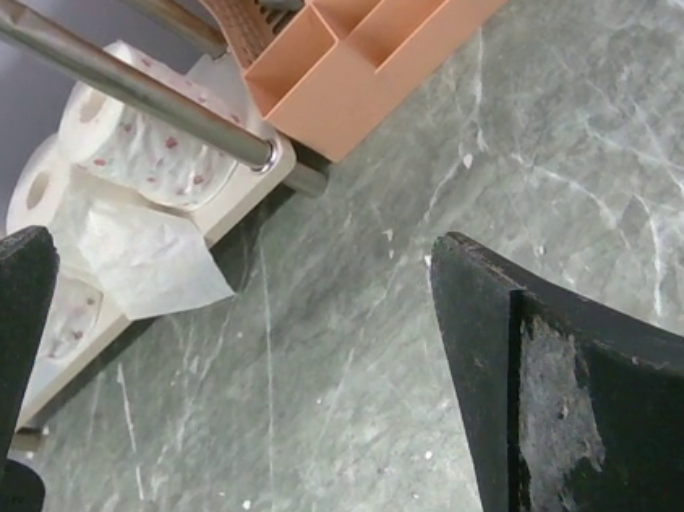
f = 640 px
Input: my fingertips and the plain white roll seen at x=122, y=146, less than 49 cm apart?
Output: yep
